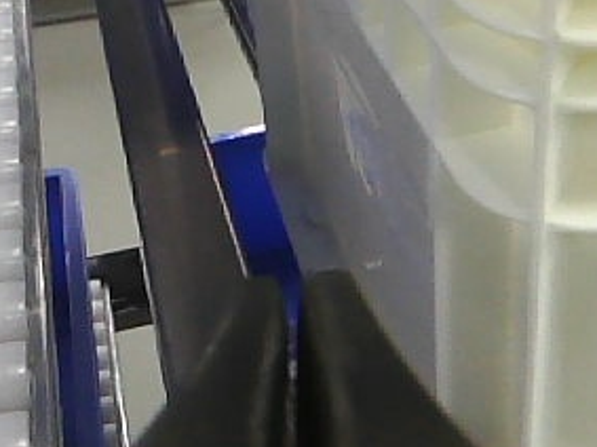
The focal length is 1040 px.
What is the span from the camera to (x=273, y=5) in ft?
1.197

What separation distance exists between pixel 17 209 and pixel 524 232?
36.6 cm

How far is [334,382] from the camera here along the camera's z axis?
93mm

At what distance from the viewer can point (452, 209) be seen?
0.213 meters

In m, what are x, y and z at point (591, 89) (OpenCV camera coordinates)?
(0.048, -0.022, 0.172)

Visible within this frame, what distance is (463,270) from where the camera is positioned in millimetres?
222

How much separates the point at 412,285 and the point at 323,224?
0.384 ft

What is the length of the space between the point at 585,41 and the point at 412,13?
48 mm

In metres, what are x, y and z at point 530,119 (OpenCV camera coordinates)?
(0.040, -0.018, 0.179)

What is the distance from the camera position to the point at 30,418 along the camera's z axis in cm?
41.3

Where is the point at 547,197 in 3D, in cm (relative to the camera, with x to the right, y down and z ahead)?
(4.4, -0.5, 18.5)

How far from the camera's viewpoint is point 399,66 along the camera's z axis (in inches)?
8.79

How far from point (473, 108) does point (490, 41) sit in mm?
18

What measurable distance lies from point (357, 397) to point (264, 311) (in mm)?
20

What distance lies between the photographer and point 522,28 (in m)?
0.164

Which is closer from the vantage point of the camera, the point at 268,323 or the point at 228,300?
the point at 268,323

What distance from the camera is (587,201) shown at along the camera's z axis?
18.9 centimetres

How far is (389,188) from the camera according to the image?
0.870ft
